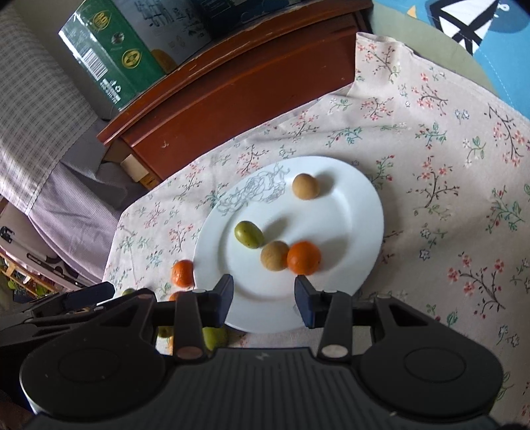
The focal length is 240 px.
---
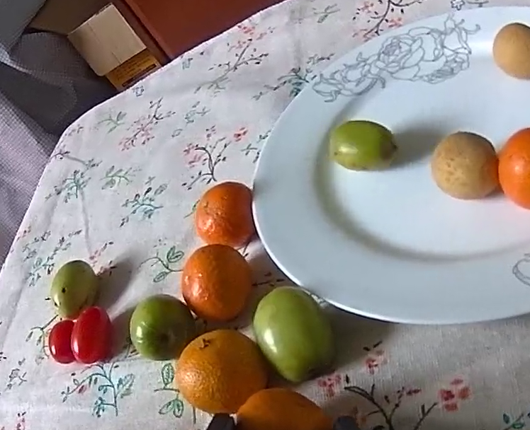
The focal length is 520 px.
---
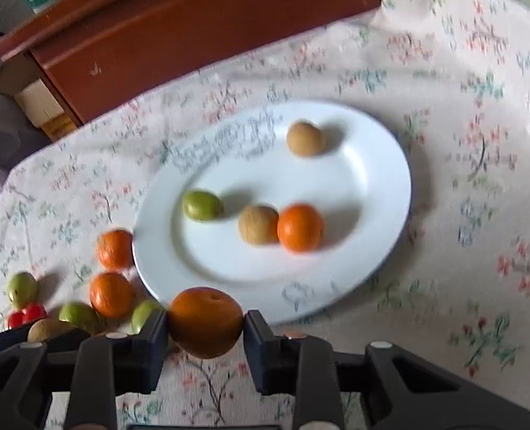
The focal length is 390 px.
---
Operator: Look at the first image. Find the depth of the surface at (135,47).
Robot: The depth is 24.8cm.
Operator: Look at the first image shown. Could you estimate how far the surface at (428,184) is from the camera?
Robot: It's roughly 20.2cm from the lens.
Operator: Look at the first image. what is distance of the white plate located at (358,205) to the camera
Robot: It's 21.7cm away.
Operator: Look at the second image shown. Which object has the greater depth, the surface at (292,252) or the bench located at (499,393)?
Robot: Farther: the surface at (292,252)
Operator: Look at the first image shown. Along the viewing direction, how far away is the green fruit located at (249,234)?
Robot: The camera is 24.5cm from the green fruit located at (249,234).
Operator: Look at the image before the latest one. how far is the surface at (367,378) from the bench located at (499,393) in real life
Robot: They're about 4.7cm apart.
